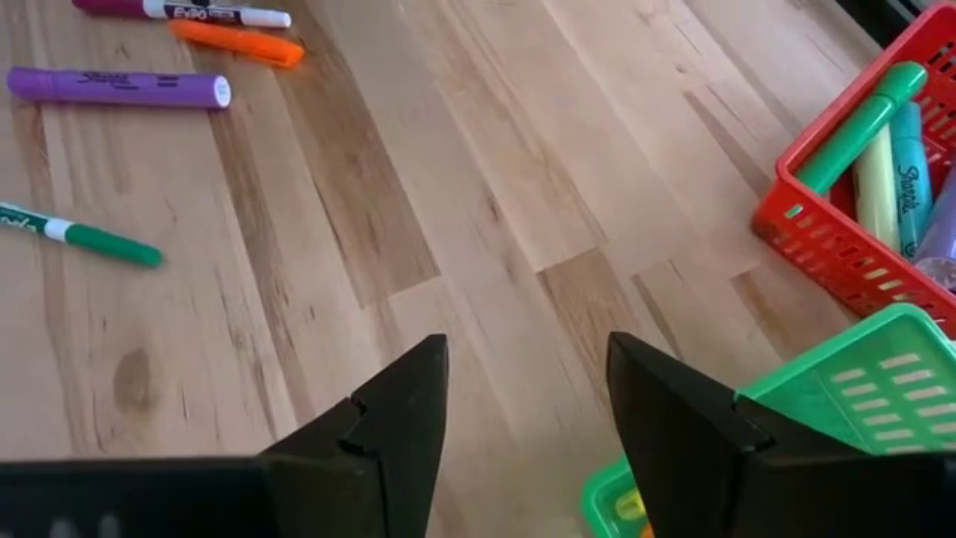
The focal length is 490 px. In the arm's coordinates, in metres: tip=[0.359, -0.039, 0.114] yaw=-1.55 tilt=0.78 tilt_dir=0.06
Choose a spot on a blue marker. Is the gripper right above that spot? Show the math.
Blue marker: at (914, 189)
Spot straight below the gripper: (522, 419)
Gap right in the image ≈ 0.203 m
Gap up in the image ≈ 0.112 m
Image right, in the arm's axes = (cos(yaw), sin(yaw)) = (cos(-1.55), sin(-1.55)) = (0.021, -1.000)
Image up, in the arm's axes = (-sin(yaw), cos(yaw)) = (1.000, 0.021)
Move = gap right · image right + gap up · image up = 0.203 · (0.021, -1.000) + 0.112 · (1.000, 0.021) = (0.116, -0.201) m
Target = tip + move = (0.359, -0.039) + (0.116, -0.201) = (0.475, -0.240) m
Distance to move = √(0.116² + (-0.201)²) = 0.232 m
Lined up (within 0.02 m)? 0.232 ≥ 0.02, so no
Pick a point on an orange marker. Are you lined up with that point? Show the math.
Orange marker: at (271, 50)
Spot straight below the gripper: (522, 419)
Gap right in the image ≈ -0.148 m
Gap up in the image ≈ 0.211 m
Image right, in the arm's axes = (cos(yaw), sin(yaw)) = (cos(-1.55), sin(-1.55)) = (0.021, -1.000)
Image up, in the arm's axes = (-sin(yaw), cos(yaw)) = (1.000, 0.021)
Move = gap right · image right + gap up · image up = -0.148 · (0.021, -1.000) + 0.211 · (1.000, 0.021) = (0.208, 0.152) m
Target = tip + move = (0.359, -0.039) + (0.208, 0.152) = (0.567, 0.113) m
Distance to move = √(0.208² + 0.152²) = 0.258 m
Lined up (within 0.02 m)? 0.258 ≥ 0.02, so no
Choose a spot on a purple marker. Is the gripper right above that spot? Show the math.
Purple marker: at (38, 84)
Spot straight below the gripper: (522, 419)
Gap right in the image ≈ -0.272 m
Gap up in the image ≈ 0.179 m
Image right, in the arm's axes = (cos(yaw), sin(yaw)) = (cos(-1.55), sin(-1.55)) = (0.021, -1.000)
Image up, in the arm's axes = (-sin(yaw), cos(yaw)) = (1.000, 0.021)
Move = gap right · image right + gap up · image up = -0.272 · (0.021, -1.000) + 0.179 · (1.000, 0.021) = (0.173, 0.276) m
Target = tip + move = (0.359, -0.039) + (0.173, 0.276) = (0.532, 0.237) m
Distance to move = √(0.173² + 0.276²) = 0.326 m
Lined up (within 0.02 m)? 0.326 ≥ 0.02, so no
